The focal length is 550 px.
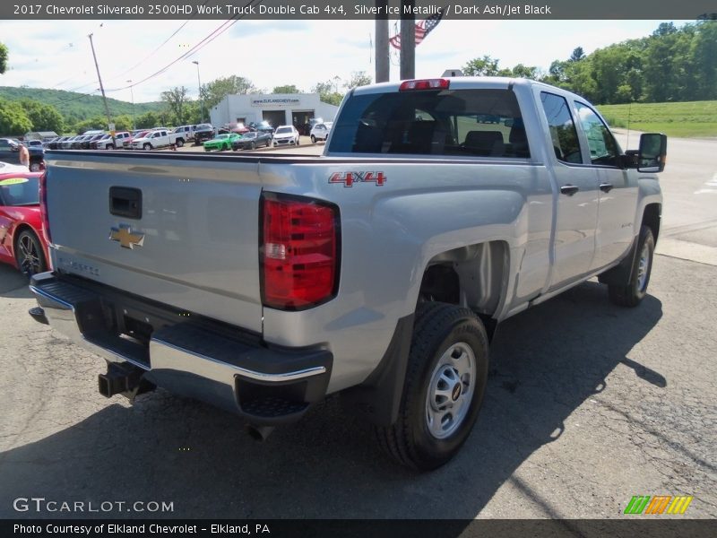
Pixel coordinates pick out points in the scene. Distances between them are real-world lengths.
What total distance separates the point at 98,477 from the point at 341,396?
1378mm

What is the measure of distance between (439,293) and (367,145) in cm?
145

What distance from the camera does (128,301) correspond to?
2.88m

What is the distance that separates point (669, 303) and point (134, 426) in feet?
18.3

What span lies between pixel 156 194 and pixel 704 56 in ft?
300

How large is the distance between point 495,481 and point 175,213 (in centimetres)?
212

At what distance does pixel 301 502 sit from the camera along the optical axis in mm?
2717

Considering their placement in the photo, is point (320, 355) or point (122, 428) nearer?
point (320, 355)

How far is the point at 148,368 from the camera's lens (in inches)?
104

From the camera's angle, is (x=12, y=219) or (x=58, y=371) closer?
(x=58, y=371)

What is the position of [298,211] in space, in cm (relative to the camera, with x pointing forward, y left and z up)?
(212, 23, 22)

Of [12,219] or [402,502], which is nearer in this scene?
[402,502]

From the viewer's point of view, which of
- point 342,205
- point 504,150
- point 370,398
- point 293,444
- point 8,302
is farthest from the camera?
point 8,302

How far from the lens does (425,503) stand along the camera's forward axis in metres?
2.71

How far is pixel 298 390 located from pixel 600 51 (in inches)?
3405

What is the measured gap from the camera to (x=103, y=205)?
9.50ft

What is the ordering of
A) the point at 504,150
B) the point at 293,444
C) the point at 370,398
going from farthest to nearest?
the point at 504,150 > the point at 293,444 > the point at 370,398

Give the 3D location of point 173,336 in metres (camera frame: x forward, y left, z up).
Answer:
(2.40, 0.81, -0.30)

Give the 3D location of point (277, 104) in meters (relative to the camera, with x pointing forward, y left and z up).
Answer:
(72.00, 10.62, 21.54)

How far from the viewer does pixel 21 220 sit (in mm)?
6926

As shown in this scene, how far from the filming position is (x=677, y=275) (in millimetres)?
7320

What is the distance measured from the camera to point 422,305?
2.96 m

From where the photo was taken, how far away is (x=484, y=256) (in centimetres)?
331
